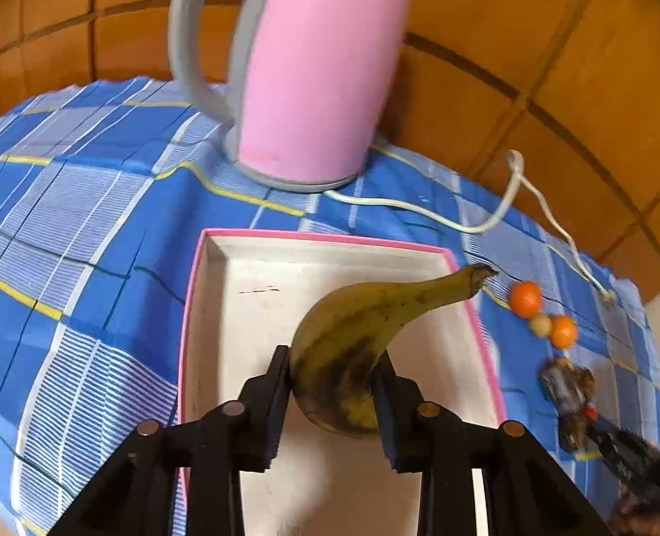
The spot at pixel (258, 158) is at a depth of 22.6 centimeters.
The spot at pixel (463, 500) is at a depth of 4.1 centimeters.
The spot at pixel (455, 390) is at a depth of 17.9 centimeters.
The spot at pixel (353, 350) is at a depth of 8.8 centimeters.
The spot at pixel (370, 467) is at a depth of 13.6 centimeters.
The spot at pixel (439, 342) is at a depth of 19.9 centimeters.
